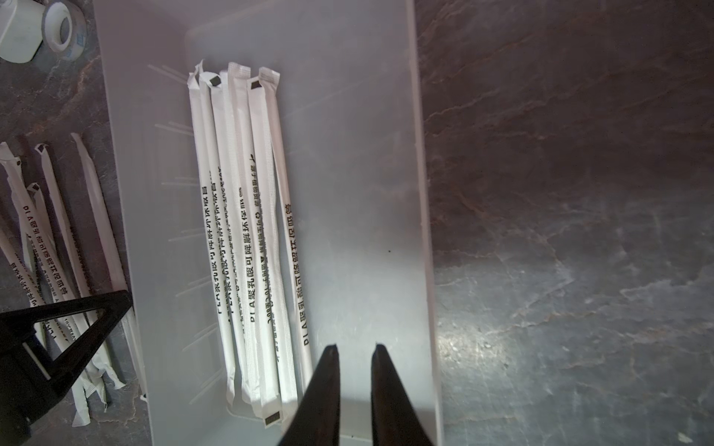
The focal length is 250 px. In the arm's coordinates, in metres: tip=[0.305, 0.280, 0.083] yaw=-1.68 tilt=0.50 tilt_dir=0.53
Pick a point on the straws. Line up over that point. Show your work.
Straws: pixel (246, 232)
Spot straight below the gripper: (387, 296)
Offset right in the picture ≈ -0.099 m
Offset up in the picture ≈ 0.035 m
Picture right, in the arm's axes = (cos(yaw), sin(yaw)) = (cos(-1.68), sin(-1.68)) = (-0.109, -0.994)
Picture up, in the arm's axes = (-sin(yaw), cos(yaw)) = (0.994, -0.109)
Move = offset right · picture right + offset up · picture up = -0.099 · (-0.109, -0.994) + 0.035 · (0.994, -0.109) = (0.046, 0.095) m
New position = tip + move = (0.305, 0.280) + (0.046, 0.095) = (0.351, 0.375) m
Length of the move = √(0.046² + 0.095²) = 0.106 m
Already lined up (within 0.02 m)? 0.106 ≥ 0.02, so no
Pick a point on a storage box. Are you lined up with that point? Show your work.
Storage box: pixel (366, 155)
Spot straight below the gripper: (387, 296)
Offset right in the picture ≈ -0.015 m
Offset up in the picture ≈ 0.084 m
Picture right, in the arm's axes = (cos(yaw), sin(yaw)) = (cos(-1.68), sin(-1.68)) = (-0.109, -0.994)
Picture up, in the arm's axes = (-sin(yaw), cos(yaw)) = (0.994, -0.109)
Move = offset right · picture right + offset up · picture up = -0.015 · (-0.109, -0.994) + 0.084 · (0.994, -0.109) = (0.085, 0.006) m
New position = tip + move = (0.305, 0.280) + (0.085, 0.006) = (0.390, 0.286) m
Length of the move = √(0.085² + 0.006²) = 0.085 m
Lined up (within 0.02 m)? 0.085 ≥ 0.02, so no
